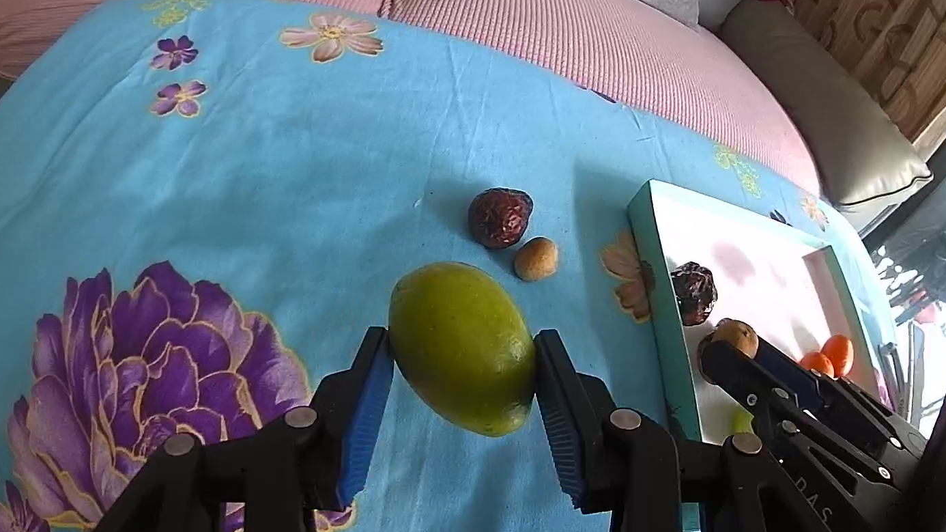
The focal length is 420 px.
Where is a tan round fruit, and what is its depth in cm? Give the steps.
Pixel: (536, 263)
Endpoints: (514, 259), (558, 259)
Size in the image = 558 - 514 = 44 px
Real size ≈ 2.4 cm
Distance = focal length * real size / size in the image = 420 * 2.4 / 44 = 22.9 cm
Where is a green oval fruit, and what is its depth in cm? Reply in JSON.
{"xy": [459, 337], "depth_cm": 10.0}
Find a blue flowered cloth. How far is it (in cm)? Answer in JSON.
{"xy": [179, 225], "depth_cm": 18.4}
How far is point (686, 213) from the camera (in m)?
0.288
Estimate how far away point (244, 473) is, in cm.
6.4
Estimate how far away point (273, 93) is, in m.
0.256
